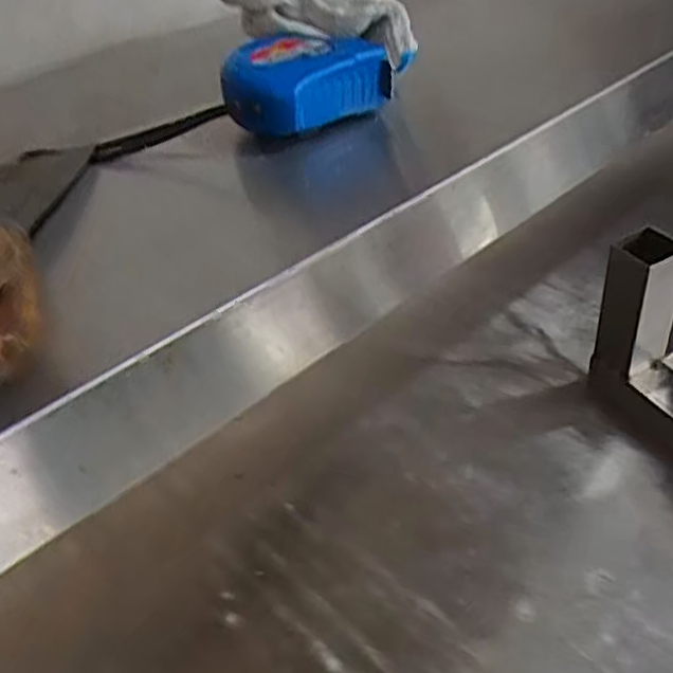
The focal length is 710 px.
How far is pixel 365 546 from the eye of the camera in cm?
50.0

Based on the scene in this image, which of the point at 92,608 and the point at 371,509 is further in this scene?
the point at 371,509

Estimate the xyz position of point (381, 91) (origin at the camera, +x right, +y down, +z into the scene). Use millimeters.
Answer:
(21, -117, 341)

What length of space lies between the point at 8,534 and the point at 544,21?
0.61 meters

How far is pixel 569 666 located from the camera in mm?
430

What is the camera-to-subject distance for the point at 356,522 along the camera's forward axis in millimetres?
517

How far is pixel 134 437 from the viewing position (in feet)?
1.74

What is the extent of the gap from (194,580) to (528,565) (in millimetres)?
227

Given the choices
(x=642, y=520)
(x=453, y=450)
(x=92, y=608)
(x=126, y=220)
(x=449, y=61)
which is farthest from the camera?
(x=449, y=61)

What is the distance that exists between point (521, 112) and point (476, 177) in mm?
109

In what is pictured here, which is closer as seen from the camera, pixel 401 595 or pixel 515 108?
pixel 401 595

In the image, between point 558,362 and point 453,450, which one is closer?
point 453,450

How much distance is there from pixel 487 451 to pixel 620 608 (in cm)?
14.8

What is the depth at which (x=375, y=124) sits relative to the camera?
35.5cm

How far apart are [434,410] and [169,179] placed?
32.2 centimetres

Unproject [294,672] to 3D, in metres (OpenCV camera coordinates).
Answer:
(-0.025, 0.204, 0.433)

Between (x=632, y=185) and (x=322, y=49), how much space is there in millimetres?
555

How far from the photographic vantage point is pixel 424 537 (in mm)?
505

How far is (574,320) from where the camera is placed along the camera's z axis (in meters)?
0.67

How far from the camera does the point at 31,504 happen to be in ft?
1.63

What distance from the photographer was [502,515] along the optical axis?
0.52m

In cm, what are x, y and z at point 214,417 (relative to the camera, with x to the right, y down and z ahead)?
(-9.4, 6.2, 54.8)

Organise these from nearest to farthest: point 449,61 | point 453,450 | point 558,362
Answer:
point 453,450 → point 558,362 → point 449,61
